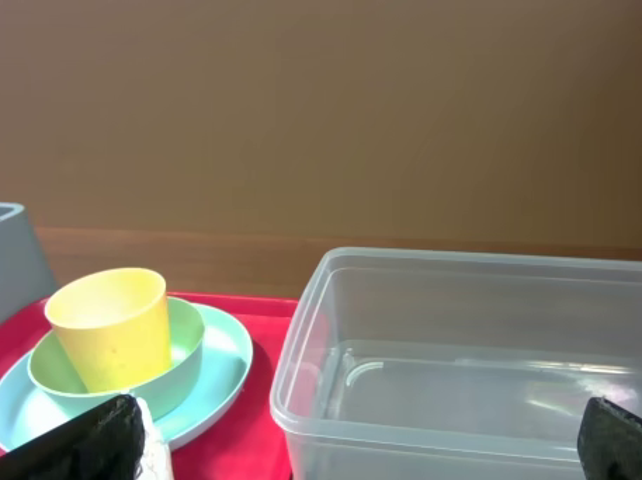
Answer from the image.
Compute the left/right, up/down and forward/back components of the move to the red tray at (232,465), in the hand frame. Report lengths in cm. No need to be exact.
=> left: 8 cm, down: 18 cm, forward: 14 cm
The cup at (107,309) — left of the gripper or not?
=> yes
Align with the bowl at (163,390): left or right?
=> left
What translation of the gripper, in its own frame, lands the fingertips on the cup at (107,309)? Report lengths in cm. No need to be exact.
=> left: 18 cm, down: 10 cm, forward: 20 cm
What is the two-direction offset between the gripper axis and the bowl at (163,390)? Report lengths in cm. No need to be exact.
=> left: 13 cm, down: 14 cm
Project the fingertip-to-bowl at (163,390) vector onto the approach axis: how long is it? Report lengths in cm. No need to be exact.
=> around 17 cm
